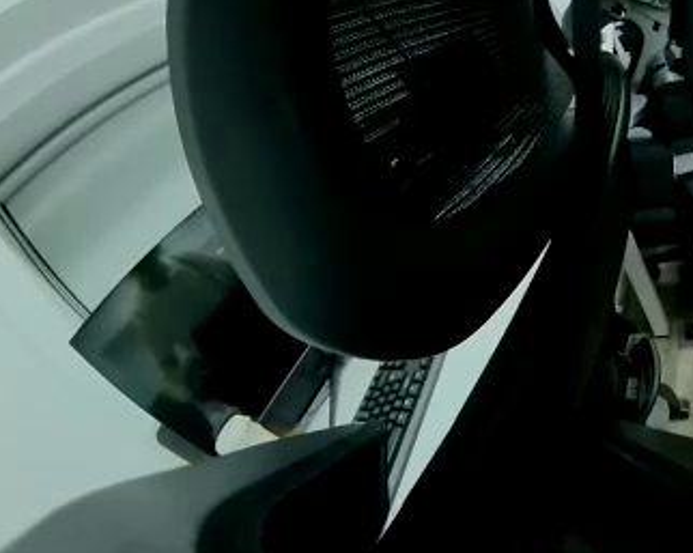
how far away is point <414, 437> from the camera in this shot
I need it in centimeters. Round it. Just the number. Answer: 43
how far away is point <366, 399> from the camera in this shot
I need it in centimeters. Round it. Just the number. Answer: 54
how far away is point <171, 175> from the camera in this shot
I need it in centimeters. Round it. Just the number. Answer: 102
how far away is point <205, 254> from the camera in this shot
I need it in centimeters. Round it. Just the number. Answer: 66
